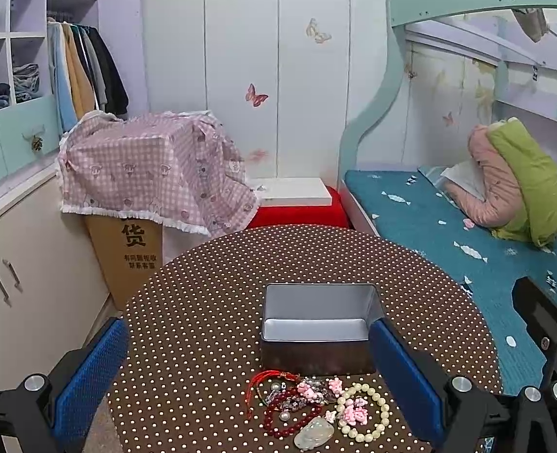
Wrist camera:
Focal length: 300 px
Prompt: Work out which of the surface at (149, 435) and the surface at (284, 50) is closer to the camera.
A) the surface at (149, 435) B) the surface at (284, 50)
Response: A

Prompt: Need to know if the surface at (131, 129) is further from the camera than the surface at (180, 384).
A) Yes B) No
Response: A

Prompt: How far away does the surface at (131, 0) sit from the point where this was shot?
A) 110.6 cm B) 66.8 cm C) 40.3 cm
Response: A

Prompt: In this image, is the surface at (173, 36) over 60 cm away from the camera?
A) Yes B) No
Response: A

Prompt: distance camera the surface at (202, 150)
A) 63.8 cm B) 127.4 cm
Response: B

